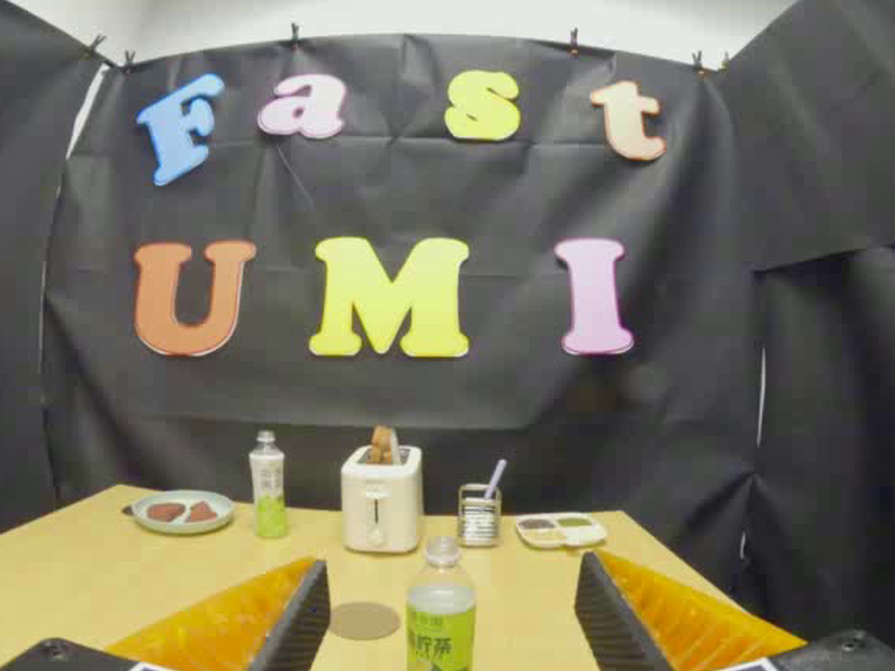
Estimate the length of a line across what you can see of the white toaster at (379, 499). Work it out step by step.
Actual size: about 13.1 cm
Opposite edges: (341, 499), (421, 499)
Size in pixels = 421 - 341 = 80 px
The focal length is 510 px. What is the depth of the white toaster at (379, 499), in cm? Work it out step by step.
Distance from the camera = focal length * actual size / size in pixels = 510 * 13.1 / 80 = 83.5 cm
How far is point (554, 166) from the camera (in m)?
1.119
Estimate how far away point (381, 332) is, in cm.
108.1
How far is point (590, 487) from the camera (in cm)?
106.2
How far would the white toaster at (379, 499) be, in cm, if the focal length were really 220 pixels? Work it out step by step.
Distance from the camera = focal length * actual size / size in pixels = 220 * 13.1 / 80 = 36.0 cm
